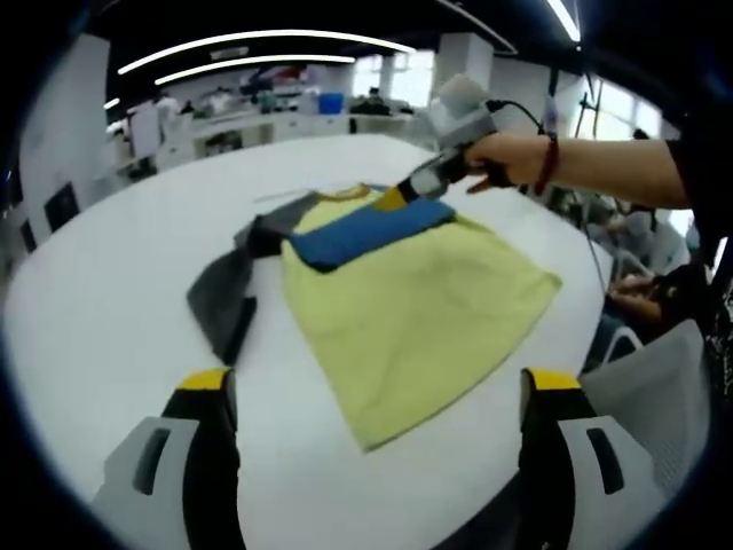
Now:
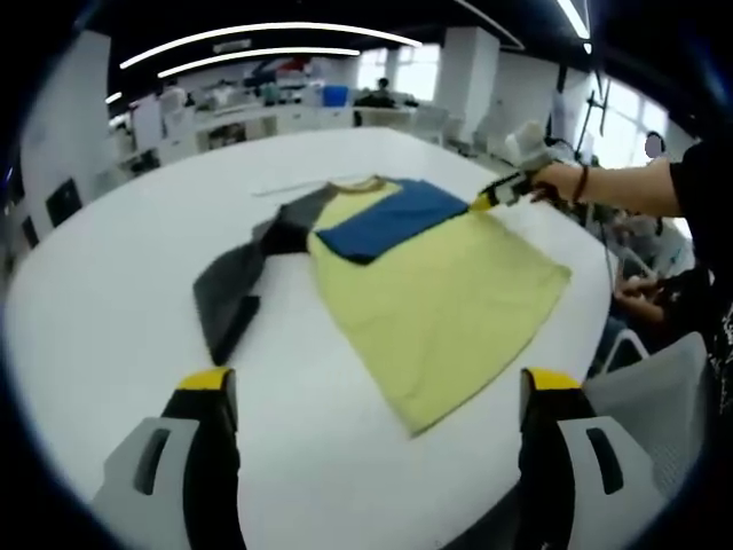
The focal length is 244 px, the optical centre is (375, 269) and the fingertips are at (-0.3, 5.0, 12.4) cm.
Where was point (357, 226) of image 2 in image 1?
[330, 233]
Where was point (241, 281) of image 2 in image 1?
[234, 285]
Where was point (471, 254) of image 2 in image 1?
[451, 262]
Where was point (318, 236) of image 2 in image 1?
[291, 244]
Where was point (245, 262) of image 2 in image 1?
[238, 267]
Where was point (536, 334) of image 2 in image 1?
[518, 346]
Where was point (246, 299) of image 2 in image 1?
[246, 301]
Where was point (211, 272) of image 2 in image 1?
[202, 279]
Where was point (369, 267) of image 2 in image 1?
[338, 275]
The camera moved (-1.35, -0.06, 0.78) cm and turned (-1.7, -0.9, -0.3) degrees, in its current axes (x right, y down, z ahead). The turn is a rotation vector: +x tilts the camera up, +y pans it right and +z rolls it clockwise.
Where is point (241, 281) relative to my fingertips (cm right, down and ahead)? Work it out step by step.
In image 1: (234, 285)
Lens distortion: too large to triangulate
Depth ≈ 23.8 cm
Right of the camera ≈ -14.8 cm
Down from the camera ≈ 1.3 cm
From the fingertips = (right, down, depth) - fingertips = (-14.8, 1.3, 23.8) - (-0.3, 5.0, 12.4) = (-14.5, -3.7, 11.4) cm
Between the fingers? no
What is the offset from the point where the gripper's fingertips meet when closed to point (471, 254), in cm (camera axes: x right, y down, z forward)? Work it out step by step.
In image 1: (451, 262)
Lens distortion: too large to triangulate
Depth ≈ 34.0 cm
Right of the camera ≈ 14.1 cm
Down from the camera ≈ -2.1 cm
From the fingertips = (right, down, depth) - fingertips = (14.1, -2.1, 34.0) - (-0.3, 5.0, 12.4) = (14.4, -7.1, 21.6) cm
Between the fingers? no
